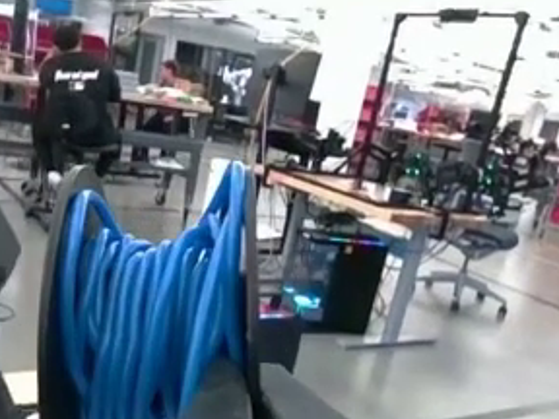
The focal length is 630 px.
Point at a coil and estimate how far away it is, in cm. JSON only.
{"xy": [148, 313], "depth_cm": 12.1}
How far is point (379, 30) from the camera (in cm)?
451.2
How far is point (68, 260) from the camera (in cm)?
12.5
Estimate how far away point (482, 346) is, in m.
3.597
